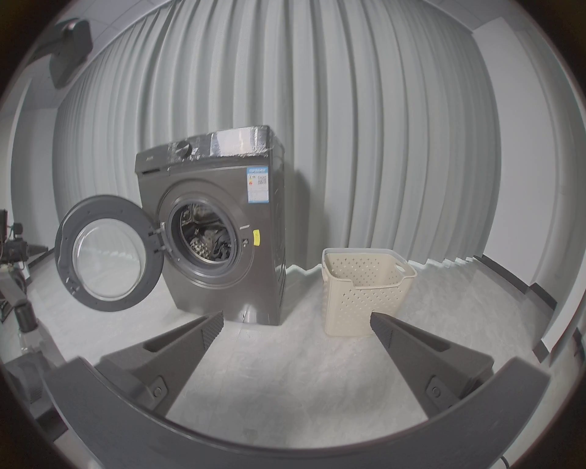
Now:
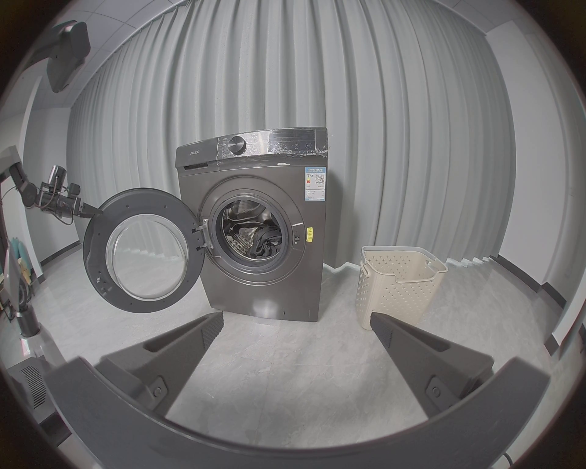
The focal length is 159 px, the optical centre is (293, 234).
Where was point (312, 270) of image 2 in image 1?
[265, 274]
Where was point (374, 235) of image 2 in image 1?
[347, 236]
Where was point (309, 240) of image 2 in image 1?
[256, 243]
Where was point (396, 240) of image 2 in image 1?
[370, 241]
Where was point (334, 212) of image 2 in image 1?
[302, 212]
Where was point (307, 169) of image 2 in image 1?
[248, 170]
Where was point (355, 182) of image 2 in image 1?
[324, 182]
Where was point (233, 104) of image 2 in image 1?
[202, 106]
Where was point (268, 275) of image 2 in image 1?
[223, 278]
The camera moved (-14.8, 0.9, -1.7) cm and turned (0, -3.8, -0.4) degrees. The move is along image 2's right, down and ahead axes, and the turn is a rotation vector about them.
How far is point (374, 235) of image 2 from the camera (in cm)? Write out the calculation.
Same point in image 1: (347, 236)
Lens distortion: too large to triangulate
Depth ≈ 110.9 cm
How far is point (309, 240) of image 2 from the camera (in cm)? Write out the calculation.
Same point in image 1: (256, 243)
Lens distortion: small
With the camera's turn undone = (256, 243) rotated by (0, 3.8, 0.4) degrees = (267, 243)
Parallax in x = 267 - 309 = -42 px
Pixels from centre = 267 - 293 = -26 px
Depth = (focal length * move right - pixels from centre * move ahead) / parallax = (159 * (-14.8) - (-26) * (-1.7)) / (-42) = (-2353.2 - 44.2) / (-42) = -2397.4 / (-42) = 57.1 cm
